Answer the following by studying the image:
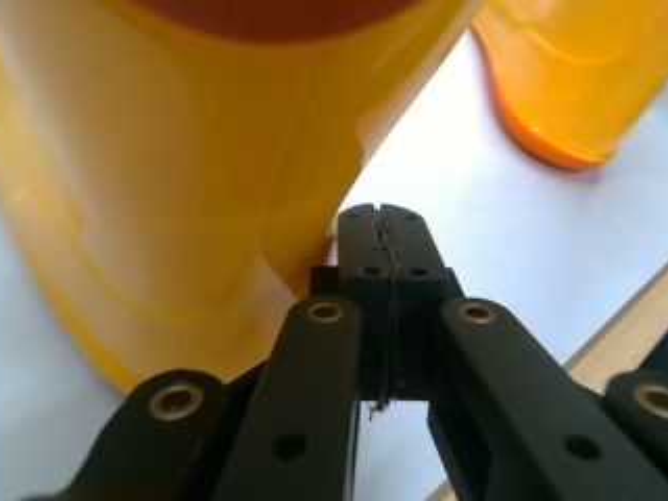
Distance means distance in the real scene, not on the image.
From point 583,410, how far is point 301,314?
4.4 cm

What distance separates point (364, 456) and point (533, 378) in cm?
7.9

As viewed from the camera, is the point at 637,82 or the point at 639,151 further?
the point at 639,151

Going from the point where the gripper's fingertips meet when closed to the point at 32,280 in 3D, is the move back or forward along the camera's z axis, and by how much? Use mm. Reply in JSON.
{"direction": "forward", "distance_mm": 20}

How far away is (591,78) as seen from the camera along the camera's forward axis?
204 mm

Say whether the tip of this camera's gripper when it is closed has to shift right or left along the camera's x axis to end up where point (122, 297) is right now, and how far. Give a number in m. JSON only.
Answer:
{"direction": "left", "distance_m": 0.069}

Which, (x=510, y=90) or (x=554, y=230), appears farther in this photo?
(x=510, y=90)

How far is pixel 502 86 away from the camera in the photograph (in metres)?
0.251

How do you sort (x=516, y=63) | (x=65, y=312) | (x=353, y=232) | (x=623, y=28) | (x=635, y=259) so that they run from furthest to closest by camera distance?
(x=516, y=63)
(x=635, y=259)
(x=623, y=28)
(x=65, y=312)
(x=353, y=232)

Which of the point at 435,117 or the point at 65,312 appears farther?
the point at 435,117

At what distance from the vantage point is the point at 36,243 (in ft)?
0.456

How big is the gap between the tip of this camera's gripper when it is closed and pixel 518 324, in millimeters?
44

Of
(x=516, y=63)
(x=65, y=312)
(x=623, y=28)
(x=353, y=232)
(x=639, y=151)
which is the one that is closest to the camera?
(x=353, y=232)

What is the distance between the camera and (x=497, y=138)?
0.789 feet

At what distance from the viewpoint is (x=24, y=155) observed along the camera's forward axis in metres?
0.156

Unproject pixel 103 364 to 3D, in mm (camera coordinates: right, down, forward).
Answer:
(-62, 31, 123)

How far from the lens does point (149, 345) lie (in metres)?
0.117

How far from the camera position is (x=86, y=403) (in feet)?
0.386

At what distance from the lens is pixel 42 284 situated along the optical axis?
0.435 ft

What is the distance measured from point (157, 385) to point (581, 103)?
0.223 meters

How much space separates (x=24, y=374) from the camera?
11.8cm

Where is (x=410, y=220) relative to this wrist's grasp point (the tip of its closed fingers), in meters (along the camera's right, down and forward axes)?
(0.007, -0.015, 0.003)

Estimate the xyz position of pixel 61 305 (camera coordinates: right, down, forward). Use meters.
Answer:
(-0.077, 0.016, 0.130)

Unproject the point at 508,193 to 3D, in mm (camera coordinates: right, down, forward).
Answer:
(84, -28, 215)

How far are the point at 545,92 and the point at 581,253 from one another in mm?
82

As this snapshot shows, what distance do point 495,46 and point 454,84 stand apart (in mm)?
38

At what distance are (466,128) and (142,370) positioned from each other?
0.197 metres
